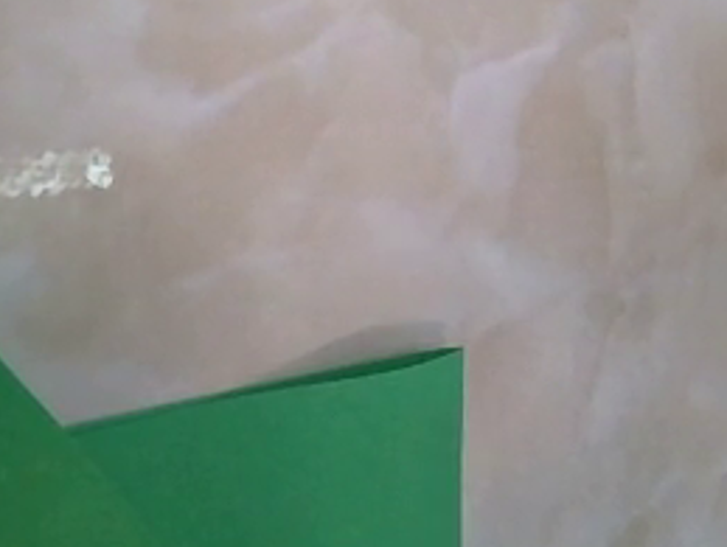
what is distance of point (46, 7) to the camera
(A) 2 inches (B) 3 inches (C) 6 inches
B
farther from camera: point (310, 270) or point (91, 520)?
(A) point (310, 270) (B) point (91, 520)
A
In this picture, how far from the camera is point (705, 127)?
(A) 10 inches (B) 6 inches (C) 24 inches (D) 16 inches
B
Say whether point (647, 164) is located less than 13 inches from the camera that shot this.
(A) No (B) Yes
B
